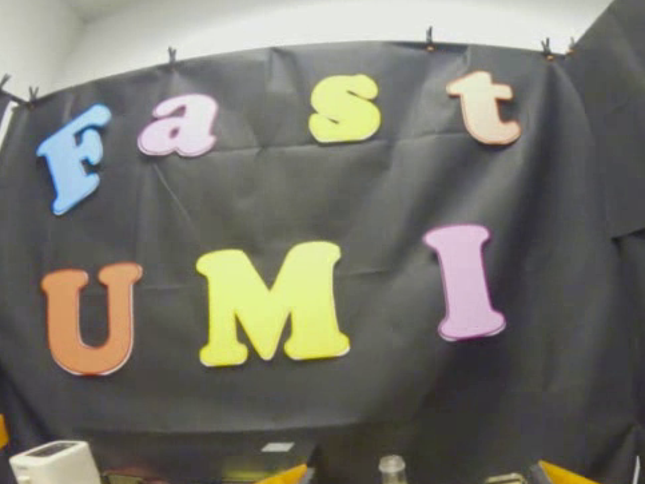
Q1. Is pixel (604, 348) farther from the camera than pixel (200, 129), or is it the other way around?
A: pixel (604, 348)
B: pixel (200, 129)
A1. B

Q2. How far into the scene is pixel (393, 244), counting from the camera?
A: 24.2 in
B: 41.5 in
C: 14.1 in
D: 71.1 in
A2. B

Q3. Report the depth value at pixel (361, 313).
A: 39.8 in
B: 24.9 in
A3. A

Q4. What's the straight distance from pixel (621, 349) over to pixel (357, 278)?
A: 6.4 in
B: 10.6 in
C: 29.2 in
D: 17.6 in
A4. C

Q5. From where this photo was taken, how far away is pixel (621, 349)?
A: 35.3 in
B: 63.3 in
A5. A

Q6. Give me the range from the camera to pixel (597, 365).
A: 35.4 in
B: 72.6 in
A6. A

Q7. how far is pixel (200, 129) from pixel (361, 313) in real life
A: 53.3 in
B: 28.6 in
C: 99.2 in
A7. B

